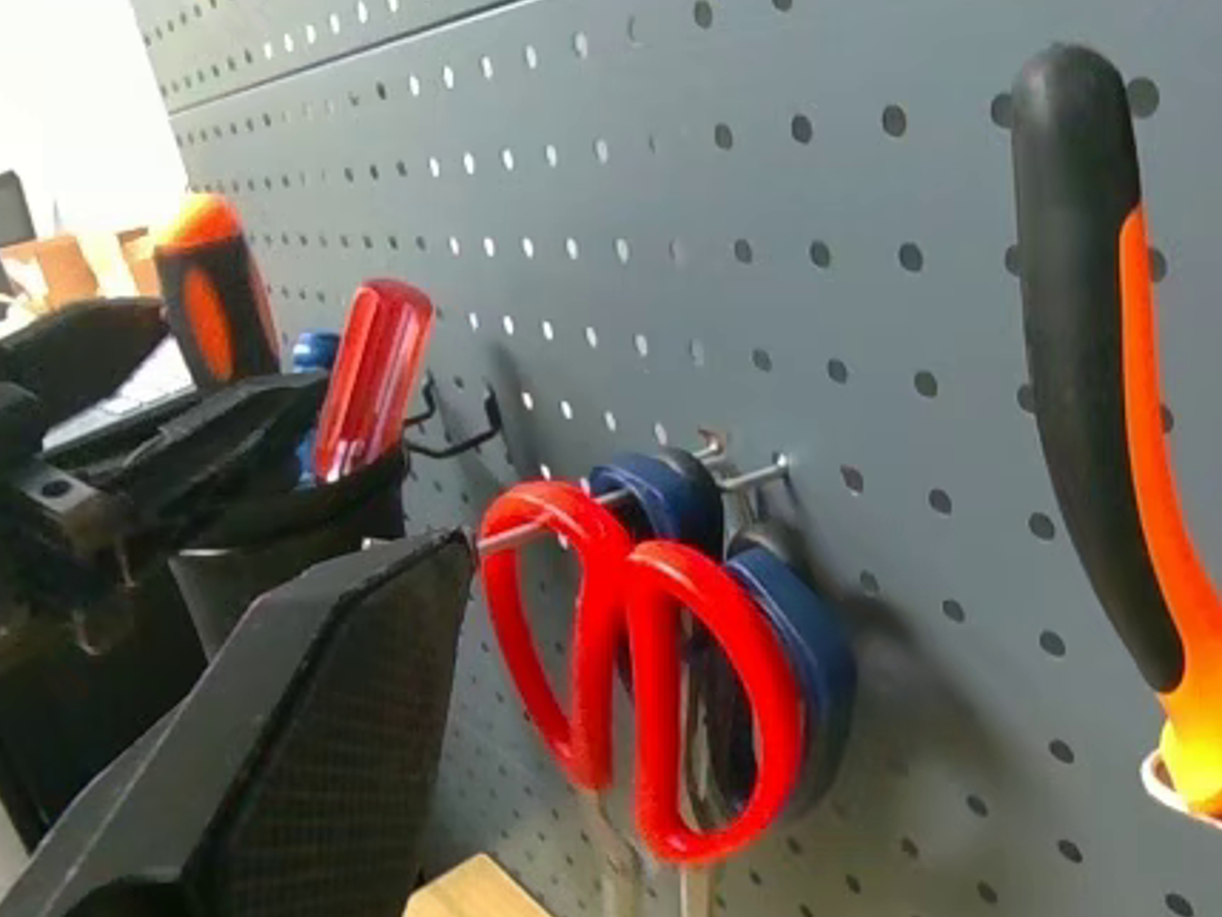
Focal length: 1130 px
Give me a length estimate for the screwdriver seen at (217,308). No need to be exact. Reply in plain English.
The longest measurement of the screwdriver seen at (217,308) is around 5 cm.
